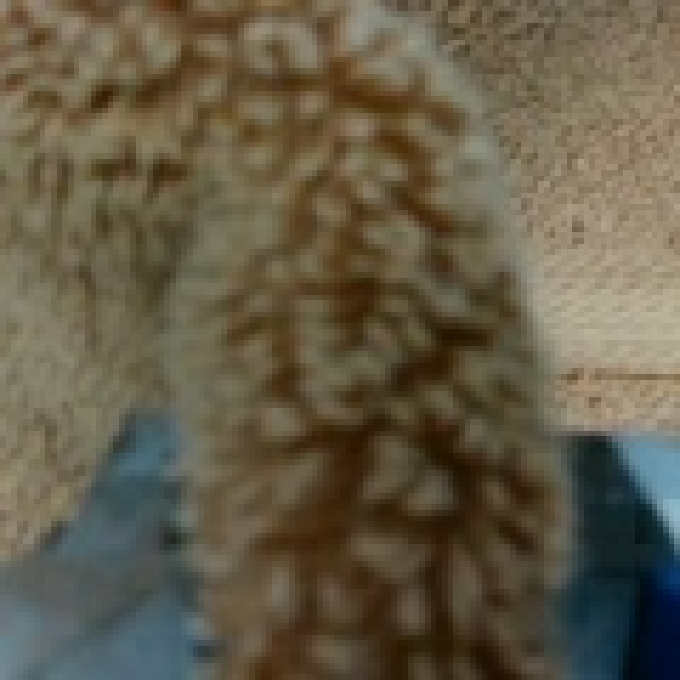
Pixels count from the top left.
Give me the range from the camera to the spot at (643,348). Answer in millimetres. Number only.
168
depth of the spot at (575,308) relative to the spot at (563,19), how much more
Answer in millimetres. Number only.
31
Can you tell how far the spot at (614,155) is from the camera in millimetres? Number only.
145
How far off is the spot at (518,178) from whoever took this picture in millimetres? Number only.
145
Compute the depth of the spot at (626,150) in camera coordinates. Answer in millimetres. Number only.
145
